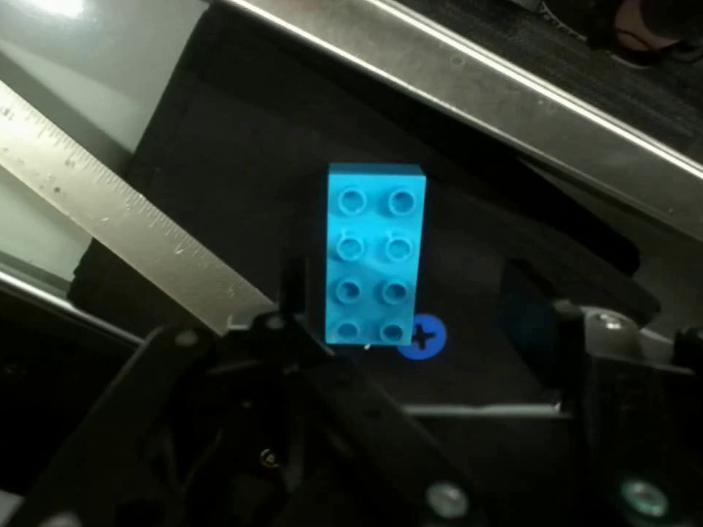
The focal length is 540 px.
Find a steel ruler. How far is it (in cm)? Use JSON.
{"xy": [61, 176], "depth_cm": 20.3}
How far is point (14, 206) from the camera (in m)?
0.228
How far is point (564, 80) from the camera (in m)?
0.981
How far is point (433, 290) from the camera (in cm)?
22.0
